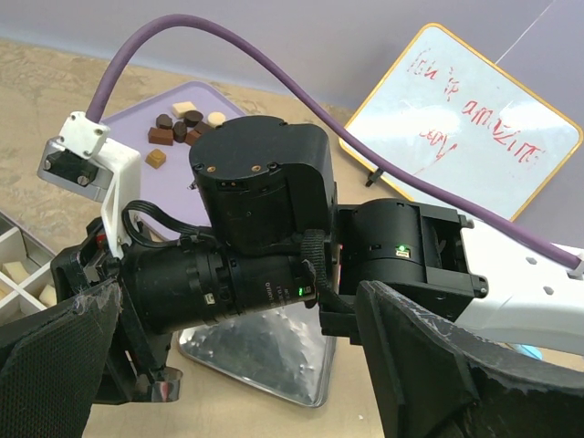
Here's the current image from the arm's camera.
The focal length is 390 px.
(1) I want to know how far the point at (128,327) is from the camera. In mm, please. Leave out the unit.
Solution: 217
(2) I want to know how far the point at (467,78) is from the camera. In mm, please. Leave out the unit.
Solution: 726
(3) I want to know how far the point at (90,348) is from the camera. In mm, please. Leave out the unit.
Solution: 116
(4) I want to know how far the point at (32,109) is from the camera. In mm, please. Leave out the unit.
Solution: 506
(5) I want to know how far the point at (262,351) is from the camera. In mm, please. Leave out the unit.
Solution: 451
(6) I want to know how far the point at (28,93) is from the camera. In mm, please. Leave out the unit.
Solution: 520
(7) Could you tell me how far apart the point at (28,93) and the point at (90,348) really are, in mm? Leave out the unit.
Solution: 550
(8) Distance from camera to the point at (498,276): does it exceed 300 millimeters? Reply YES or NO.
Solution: NO
